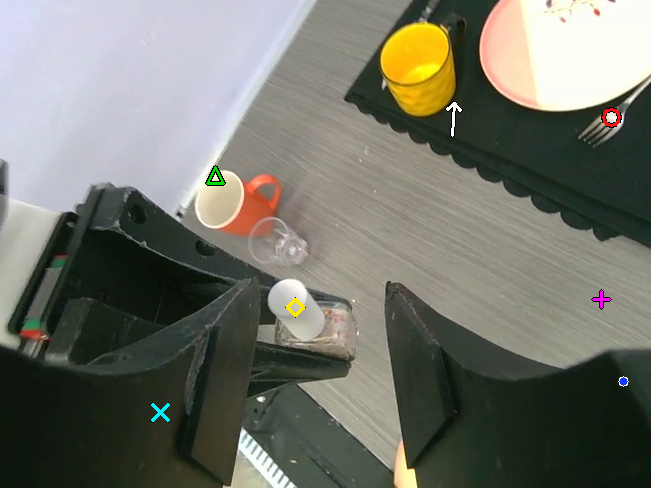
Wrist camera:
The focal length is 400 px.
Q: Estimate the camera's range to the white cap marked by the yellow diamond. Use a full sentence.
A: The z-distance from the camera to the white cap marked by the yellow diamond is 15.1 cm.
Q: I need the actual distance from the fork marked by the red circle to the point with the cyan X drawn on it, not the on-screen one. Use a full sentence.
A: The estimated distance from the point with the cyan X drawn on it to the fork marked by the red circle is 55.9 cm.
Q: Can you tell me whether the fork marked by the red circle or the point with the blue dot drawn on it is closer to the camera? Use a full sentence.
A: Of the point with the blue dot drawn on it and the fork marked by the red circle, the one nearer the lens is the point with the blue dot drawn on it.
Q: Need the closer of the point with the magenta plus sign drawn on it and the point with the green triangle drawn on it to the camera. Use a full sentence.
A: Between the point with the magenta plus sign drawn on it and the point with the green triangle drawn on it, the lens is nearest to the point with the magenta plus sign drawn on it.
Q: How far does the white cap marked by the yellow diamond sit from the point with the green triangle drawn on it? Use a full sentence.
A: The distance of the point with the green triangle drawn on it from the white cap marked by the yellow diamond is about 44.7 cm.
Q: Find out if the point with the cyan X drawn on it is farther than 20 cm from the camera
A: no
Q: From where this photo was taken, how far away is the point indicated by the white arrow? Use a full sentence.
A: In this image, the depth of the point indicated by the white arrow is roughly 53.8 cm.
